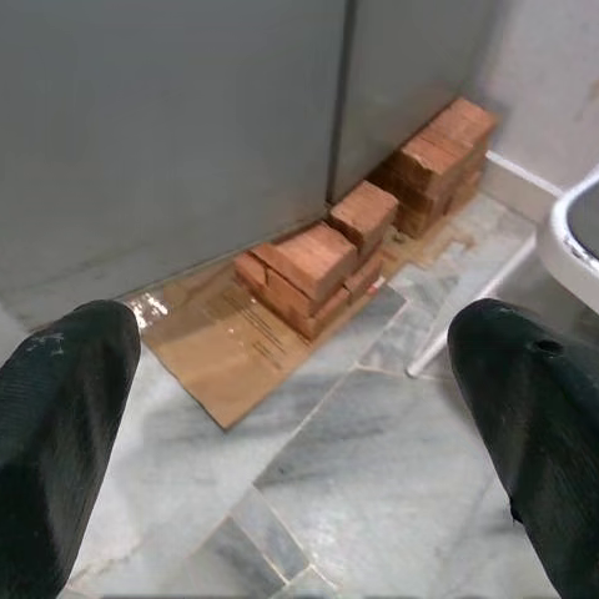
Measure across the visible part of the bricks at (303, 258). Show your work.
True span ≈ 10.1 cm
Edge pixels: (286, 279), (331, 227)
Apparent span = sqrt((331 - 286)^2 + (279 - 227)^2) = 69 px
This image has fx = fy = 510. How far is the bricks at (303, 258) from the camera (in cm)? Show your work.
Depth = focal length * true span / apparent span = 510 * 10.1 / 69 = 74.7 cm
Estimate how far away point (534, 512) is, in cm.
7.5
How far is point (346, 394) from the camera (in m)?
0.82
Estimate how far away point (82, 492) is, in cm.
7.5
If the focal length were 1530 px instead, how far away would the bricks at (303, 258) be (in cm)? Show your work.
Depth = focal length * true span / apparent span = 1530 * 10.1 / 69 = 224.0 cm
